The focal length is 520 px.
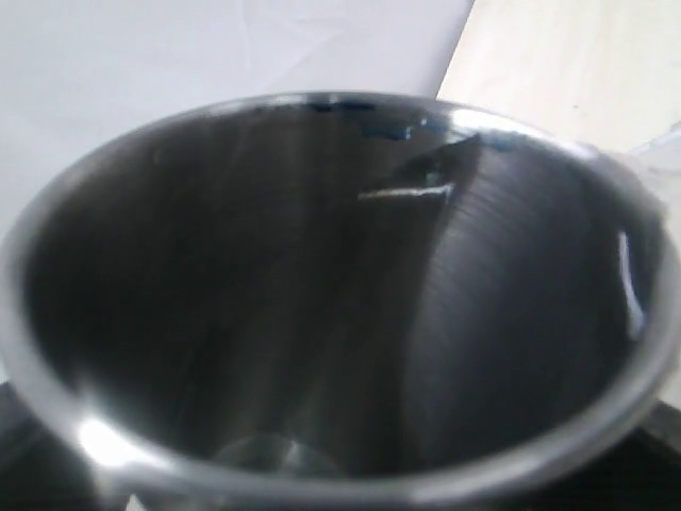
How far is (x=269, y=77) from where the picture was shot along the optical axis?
45.3cm

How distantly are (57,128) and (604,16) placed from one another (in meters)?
0.429

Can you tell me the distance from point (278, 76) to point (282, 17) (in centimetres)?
5.6

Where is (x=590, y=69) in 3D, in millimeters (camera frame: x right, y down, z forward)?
(198, -127, 416)

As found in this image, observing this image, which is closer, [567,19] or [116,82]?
[116,82]

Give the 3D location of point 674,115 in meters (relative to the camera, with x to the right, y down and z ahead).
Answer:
(0.213, -0.074, 0.336)

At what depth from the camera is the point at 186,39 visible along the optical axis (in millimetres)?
409

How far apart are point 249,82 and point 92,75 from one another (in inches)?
4.85

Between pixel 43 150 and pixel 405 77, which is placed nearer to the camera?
pixel 43 150

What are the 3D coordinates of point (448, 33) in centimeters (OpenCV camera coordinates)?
(12.9, -23.3, 61.8)

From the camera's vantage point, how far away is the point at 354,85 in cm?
51.4

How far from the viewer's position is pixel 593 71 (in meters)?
0.413

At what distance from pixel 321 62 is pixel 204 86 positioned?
12.7 centimetres

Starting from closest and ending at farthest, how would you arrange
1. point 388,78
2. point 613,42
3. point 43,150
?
point 43,150, point 613,42, point 388,78

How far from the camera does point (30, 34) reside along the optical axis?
34.1cm

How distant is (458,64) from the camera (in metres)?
0.571

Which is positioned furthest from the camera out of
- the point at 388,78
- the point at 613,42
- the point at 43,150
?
the point at 388,78

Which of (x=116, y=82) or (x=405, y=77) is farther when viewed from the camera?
(x=405, y=77)

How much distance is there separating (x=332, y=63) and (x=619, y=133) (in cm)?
26.0

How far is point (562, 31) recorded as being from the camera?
0.470 meters

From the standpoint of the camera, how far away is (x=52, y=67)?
347 millimetres

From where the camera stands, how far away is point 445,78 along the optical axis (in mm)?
575

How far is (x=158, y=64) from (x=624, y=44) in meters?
0.353
